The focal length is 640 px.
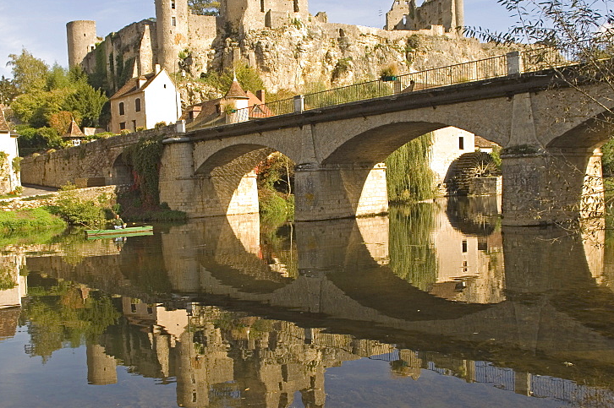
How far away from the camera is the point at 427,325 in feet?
31.7

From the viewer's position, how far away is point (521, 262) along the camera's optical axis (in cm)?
1543

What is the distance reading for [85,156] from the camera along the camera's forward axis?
43403 mm

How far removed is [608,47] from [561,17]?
0.56m

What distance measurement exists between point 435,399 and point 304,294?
20.6ft

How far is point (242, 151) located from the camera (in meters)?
33.3

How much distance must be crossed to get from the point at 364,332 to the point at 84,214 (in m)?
26.6

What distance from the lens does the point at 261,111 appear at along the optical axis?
3284 cm

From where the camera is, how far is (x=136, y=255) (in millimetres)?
20595

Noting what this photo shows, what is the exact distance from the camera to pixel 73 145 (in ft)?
154

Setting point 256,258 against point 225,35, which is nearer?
point 256,258

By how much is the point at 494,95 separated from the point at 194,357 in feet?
49.9

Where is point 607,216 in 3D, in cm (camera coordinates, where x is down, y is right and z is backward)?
(14, 325, -705)

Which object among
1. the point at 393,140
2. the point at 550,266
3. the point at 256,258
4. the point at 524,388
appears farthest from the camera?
the point at 393,140

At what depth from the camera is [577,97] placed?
18409 millimetres

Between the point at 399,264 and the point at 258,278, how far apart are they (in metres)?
3.63

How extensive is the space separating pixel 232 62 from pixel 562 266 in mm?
46021

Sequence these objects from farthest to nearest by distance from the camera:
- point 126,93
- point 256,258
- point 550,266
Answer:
point 126,93
point 256,258
point 550,266

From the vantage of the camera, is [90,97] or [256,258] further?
[90,97]

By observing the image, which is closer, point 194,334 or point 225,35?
point 194,334

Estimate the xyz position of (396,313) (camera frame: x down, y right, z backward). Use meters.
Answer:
(1.82, 1.47, -10.58)

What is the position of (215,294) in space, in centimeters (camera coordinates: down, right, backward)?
(189, -192, -1324)

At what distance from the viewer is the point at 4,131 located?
41059 mm
